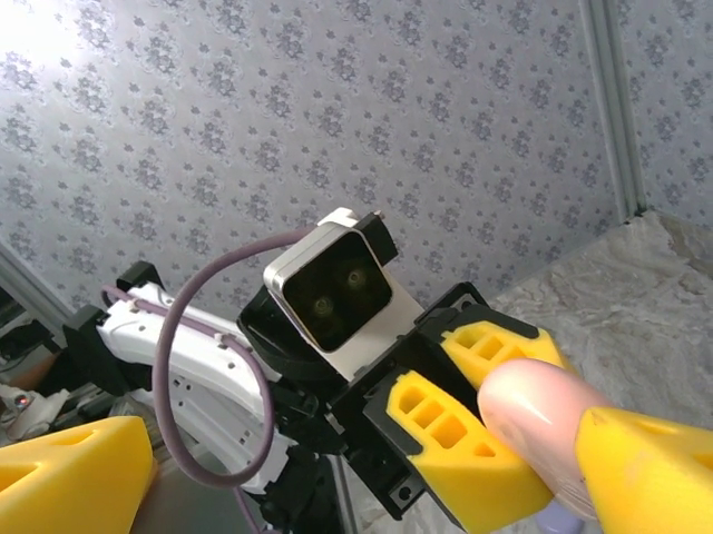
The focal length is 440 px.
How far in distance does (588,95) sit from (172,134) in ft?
2.346

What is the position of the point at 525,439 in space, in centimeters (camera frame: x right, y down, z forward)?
(4.4, 4.6, 11.5)

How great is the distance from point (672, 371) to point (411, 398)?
1.846ft

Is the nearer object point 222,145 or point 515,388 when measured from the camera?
point 515,388

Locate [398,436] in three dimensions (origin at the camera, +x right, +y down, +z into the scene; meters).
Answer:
(0.014, 0.058, 0.148)

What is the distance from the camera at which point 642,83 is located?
0.721m

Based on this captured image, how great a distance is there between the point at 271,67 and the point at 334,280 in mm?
576

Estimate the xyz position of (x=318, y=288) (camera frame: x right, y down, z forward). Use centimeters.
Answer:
(-1.6, 0.8, 17.4)

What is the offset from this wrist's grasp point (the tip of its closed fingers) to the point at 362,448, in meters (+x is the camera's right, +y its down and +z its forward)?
(0.001, 0.044, 0.097)

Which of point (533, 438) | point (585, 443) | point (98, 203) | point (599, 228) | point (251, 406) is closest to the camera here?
point (585, 443)

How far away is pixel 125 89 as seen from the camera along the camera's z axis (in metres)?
0.622

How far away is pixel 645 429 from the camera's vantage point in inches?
3.07

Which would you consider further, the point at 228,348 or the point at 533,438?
the point at 228,348

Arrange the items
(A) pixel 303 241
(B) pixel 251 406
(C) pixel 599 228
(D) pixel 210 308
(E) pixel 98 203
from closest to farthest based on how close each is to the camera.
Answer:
(A) pixel 303 241, (B) pixel 251 406, (E) pixel 98 203, (D) pixel 210 308, (C) pixel 599 228

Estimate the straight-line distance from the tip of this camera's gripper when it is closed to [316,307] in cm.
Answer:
8.6

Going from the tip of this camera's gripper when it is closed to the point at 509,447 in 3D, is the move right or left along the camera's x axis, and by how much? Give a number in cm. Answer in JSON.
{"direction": "right", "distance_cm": 4.2}

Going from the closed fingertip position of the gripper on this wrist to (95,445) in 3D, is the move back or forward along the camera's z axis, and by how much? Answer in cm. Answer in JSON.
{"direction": "back", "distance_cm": 1.7}

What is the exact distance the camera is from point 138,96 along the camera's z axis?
629 millimetres

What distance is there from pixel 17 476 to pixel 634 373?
0.677 meters

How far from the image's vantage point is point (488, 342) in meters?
0.163

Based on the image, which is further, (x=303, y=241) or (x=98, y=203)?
(x=98, y=203)

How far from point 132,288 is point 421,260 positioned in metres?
0.550

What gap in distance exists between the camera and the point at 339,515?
1.936 ft

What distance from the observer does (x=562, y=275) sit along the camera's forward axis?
2.612 ft

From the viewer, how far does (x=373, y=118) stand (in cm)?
71.1

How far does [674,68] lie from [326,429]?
73.3 centimetres

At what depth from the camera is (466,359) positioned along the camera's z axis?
0.163 metres
